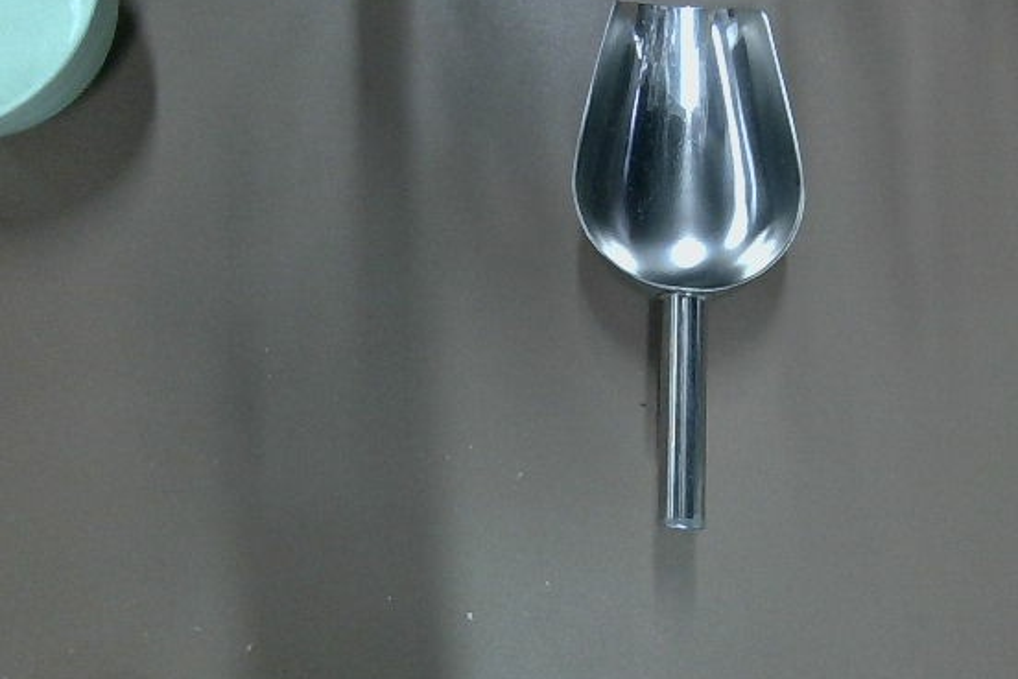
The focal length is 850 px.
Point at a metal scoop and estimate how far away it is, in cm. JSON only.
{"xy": [686, 176], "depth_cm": 36.6}
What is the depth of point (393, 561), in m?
0.38
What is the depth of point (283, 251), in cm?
38.4
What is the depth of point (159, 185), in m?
0.38
